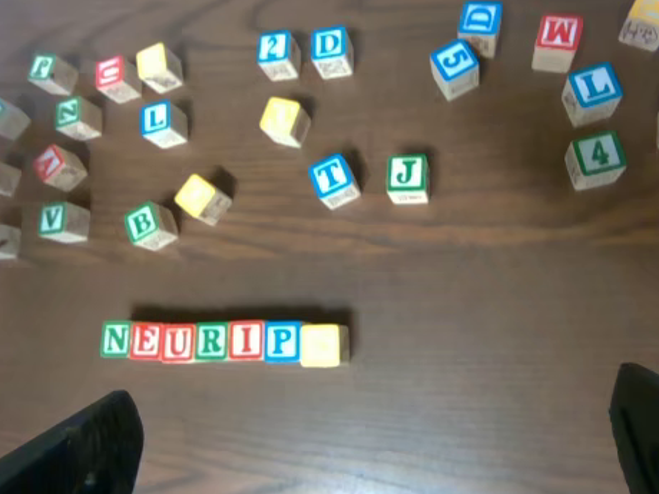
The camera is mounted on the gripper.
Input: If the camera were pointing due south, would the yellow-lettered cube seen at (325, 337) be west or east of the green-faced block seen at (211, 330)?
Output: West.
Input: If sunlight bounced off a mirror at the yellow-lettered cube seen at (325, 337) and landed on the green-faced block seen at (211, 330), which way in the frame would the reflected light travel, right or left?
Output: Left.
